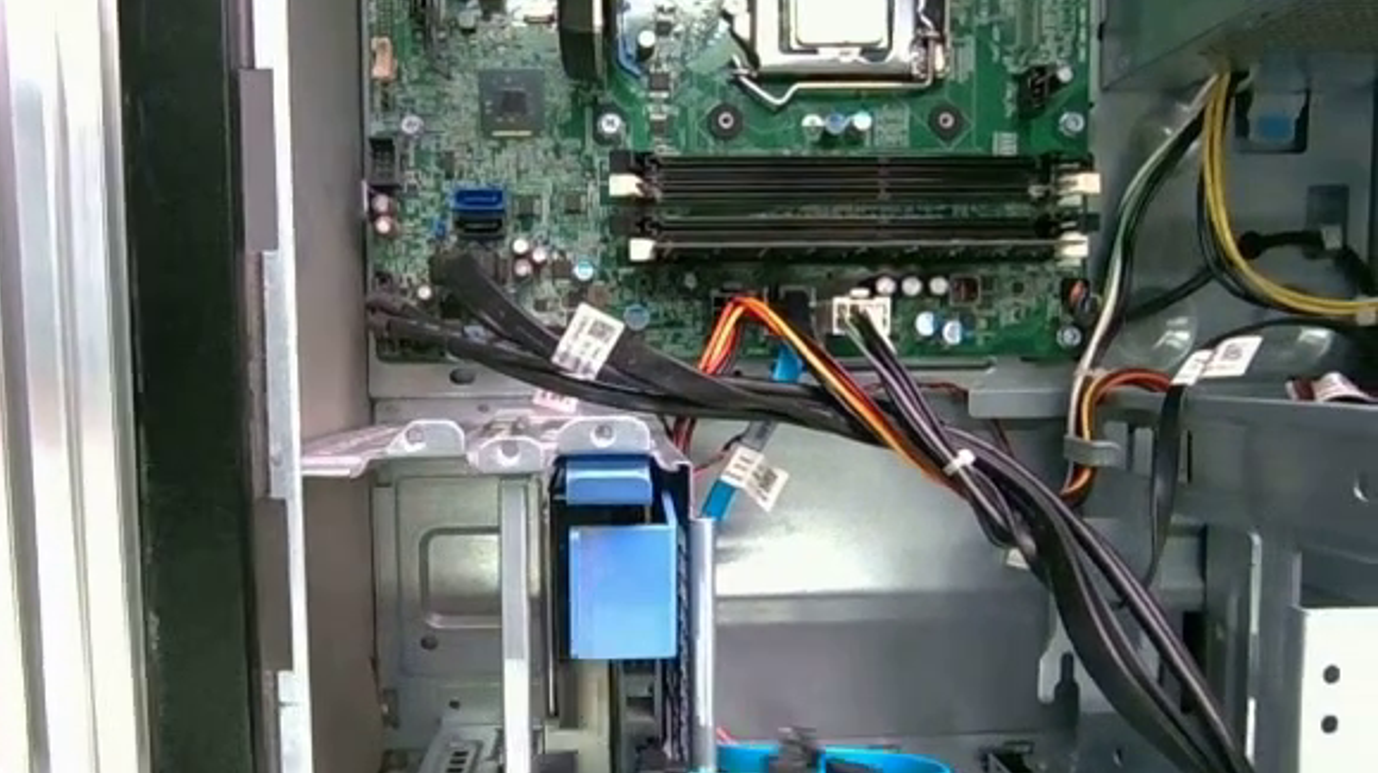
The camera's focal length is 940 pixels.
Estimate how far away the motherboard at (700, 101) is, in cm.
32.0
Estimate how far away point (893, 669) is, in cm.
34.9
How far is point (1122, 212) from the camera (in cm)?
31.8
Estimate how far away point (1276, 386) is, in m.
0.26
